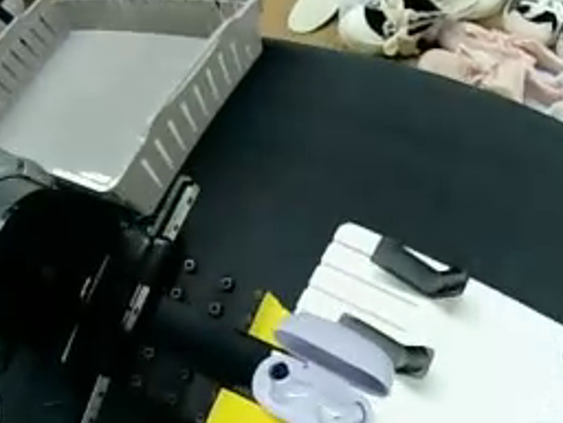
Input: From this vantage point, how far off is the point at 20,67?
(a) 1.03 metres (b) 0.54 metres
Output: b
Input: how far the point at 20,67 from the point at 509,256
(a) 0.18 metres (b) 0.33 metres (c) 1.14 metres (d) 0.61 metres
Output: d
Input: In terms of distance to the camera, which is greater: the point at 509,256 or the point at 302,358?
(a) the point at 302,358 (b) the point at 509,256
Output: b
